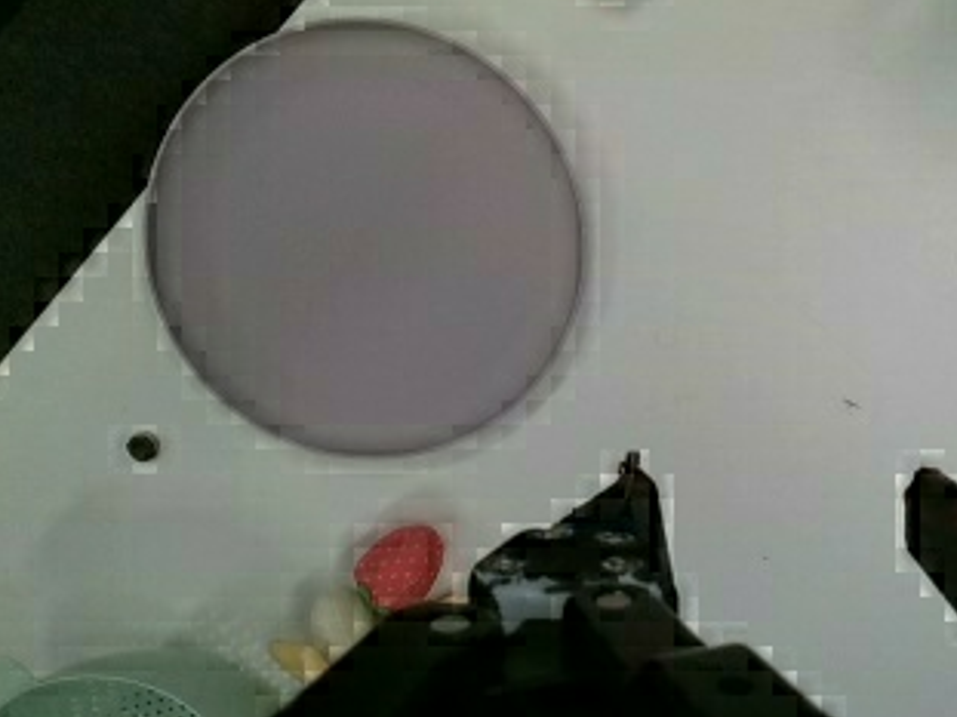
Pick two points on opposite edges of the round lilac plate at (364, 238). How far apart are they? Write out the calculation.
Actual span ≈ 21.7 cm
Opposite edges: (149, 238), (583, 238)
Span in pixels = 583 − 149 = 434 px
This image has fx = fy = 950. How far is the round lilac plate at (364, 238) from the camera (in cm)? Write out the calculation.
Distance = focal length × actual span / span in pixels = 950 × 21.7 / 434 = 47.5 cm
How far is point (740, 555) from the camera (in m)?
0.49
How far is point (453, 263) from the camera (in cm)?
48.8
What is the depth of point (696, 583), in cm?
49.0
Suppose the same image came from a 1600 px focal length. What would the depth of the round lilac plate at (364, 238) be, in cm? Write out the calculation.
Distance = focal length × actual span / span in pixels = 1600 × 21.7 / 434 = 80.0 cm
